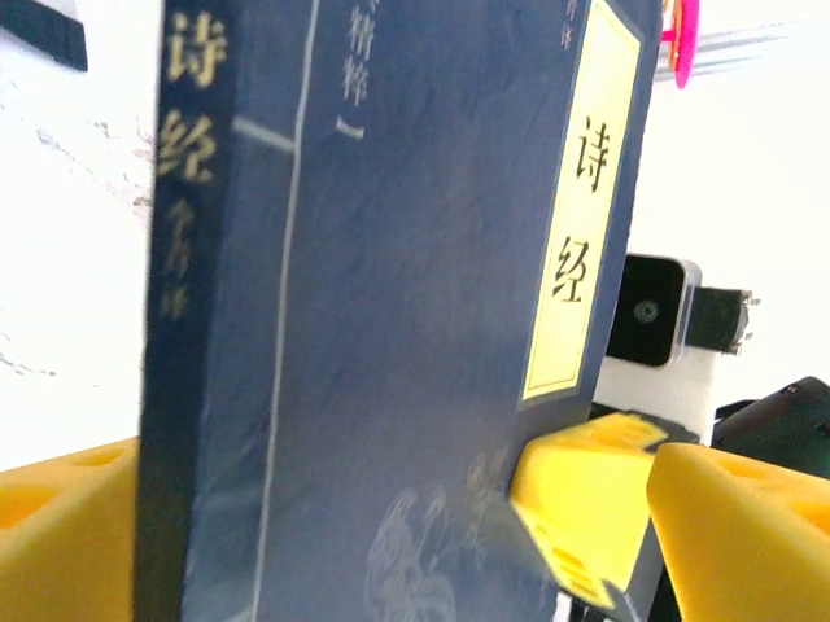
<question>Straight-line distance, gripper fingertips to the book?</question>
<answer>55 millimetres</answer>
